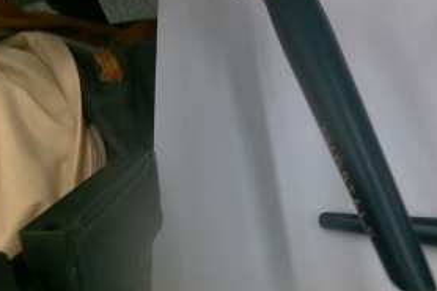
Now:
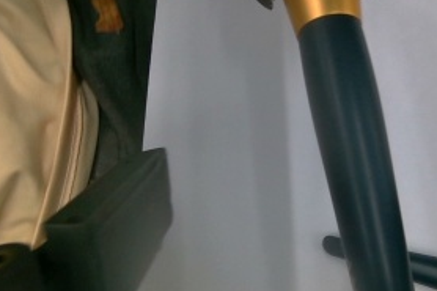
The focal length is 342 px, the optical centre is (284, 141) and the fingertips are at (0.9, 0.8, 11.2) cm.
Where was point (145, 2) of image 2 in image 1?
[140, 55]
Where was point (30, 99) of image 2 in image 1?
[47, 142]
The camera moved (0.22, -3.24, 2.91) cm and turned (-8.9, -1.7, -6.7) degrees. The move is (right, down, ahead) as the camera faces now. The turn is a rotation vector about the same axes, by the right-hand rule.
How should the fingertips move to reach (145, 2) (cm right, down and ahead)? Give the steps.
Match in image 1: (140, 55)
Lens distortion: small
Without the rotation = (140, 55) rotated by (8.9, 1.7, 6.7) degrees = (159, -20)
Parallax in y = -20 - 2 = -22 px
Pixels from centre = -20 - 141 = -161 px
Depth = (focal length * move down - pixels from centre * move ahead) / parallax = (342 * (-3.24) - (-161) * 2.91) / (-22) = (-1108.08 - (-468.51)) / (-22) = -639.57 / (-22) = 29.1 cm
Right of the camera: about -12.0 cm
Down from the camera: about -12.0 cm
Offset = (right, down, depth) - fingertips = (-12.0, -12.0, 29.1) - (0.9, 0.8, 11.2) = (-12.9, -12.8, 17.9) cm
Between the fingers? no
